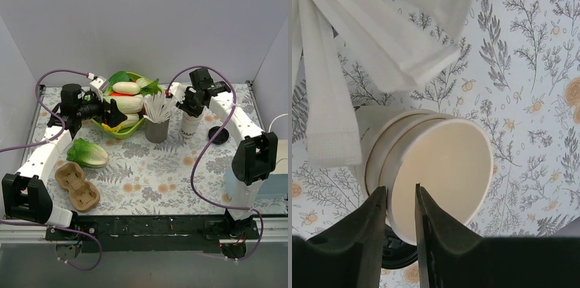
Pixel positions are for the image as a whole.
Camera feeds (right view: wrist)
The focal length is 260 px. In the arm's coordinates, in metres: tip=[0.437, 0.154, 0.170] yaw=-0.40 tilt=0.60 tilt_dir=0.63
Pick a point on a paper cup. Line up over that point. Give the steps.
Paper cup: pixel (445, 165)
Going straight down, the gripper lands at: (399, 189)
Error right in the image ≈ 0.046 m
Error up in the image ≈ -0.003 m
Image right, in the arm's axes = (cos(yaw), sin(yaw)) = (cos(-0.40), sin(-0.40)) = (0.921, -0.389)
Image up, in the arm's axes = (-sin(yaw), cos(yaw)) = (0.389, 0.921)
Move = error right × image right + error up × image up = 0.046 × (0.921, -0.389) + (-0.003) × (0.389, 0.921) = (0.041, -0.021) m
Goal = tip + move = (0.437, 0.154) + (0.041, -0.021) = (0.478, 0.133) m
Length of the move = √(0.041² + (-0.021)²) = 0.046 m
Lined up before moving (within 0.02 m)? 0.046 ≥ 0.02, so no
